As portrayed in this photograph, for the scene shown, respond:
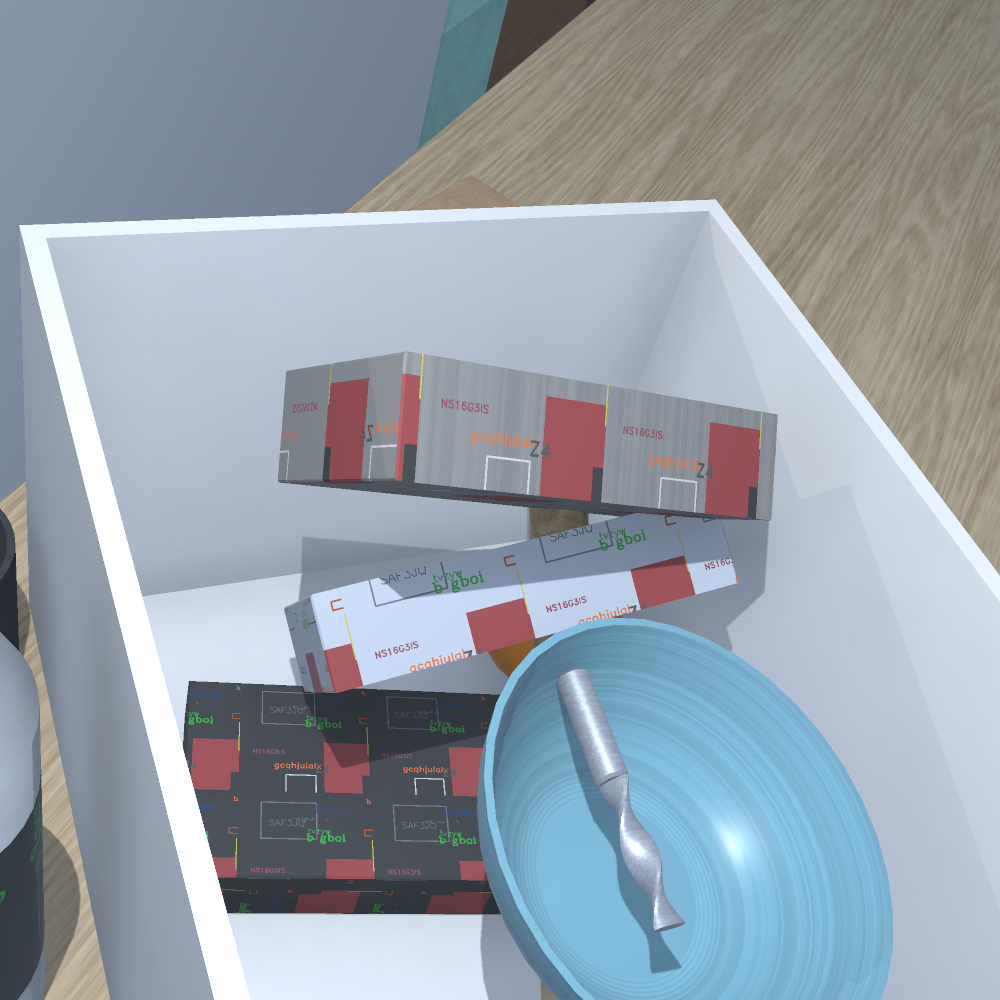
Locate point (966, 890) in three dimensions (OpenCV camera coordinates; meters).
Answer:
(0.174, 0.146, 0.511)

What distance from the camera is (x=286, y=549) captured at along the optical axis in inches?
26.70

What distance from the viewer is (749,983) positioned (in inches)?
19.26

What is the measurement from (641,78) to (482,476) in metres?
0.79

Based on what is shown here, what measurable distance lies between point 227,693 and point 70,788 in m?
0.07

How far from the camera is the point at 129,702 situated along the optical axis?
0.39 meters

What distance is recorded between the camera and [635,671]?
0.52 metres

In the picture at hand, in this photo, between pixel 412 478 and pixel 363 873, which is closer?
pixel 412 478

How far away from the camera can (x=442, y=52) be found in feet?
6.14

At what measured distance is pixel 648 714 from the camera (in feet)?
1.74

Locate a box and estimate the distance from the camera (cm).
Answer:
(522, 440), 46.4 cm

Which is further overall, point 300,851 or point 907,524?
point 300,851

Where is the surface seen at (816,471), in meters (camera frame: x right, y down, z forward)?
(0.130, -0.012, 0.562)

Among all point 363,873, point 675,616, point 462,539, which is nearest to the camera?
point 363,873

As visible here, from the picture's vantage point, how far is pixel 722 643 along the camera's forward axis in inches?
25.30

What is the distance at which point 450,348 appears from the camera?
0.61 m

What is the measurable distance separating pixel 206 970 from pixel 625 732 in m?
0.23

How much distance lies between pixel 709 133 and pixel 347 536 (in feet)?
1.91
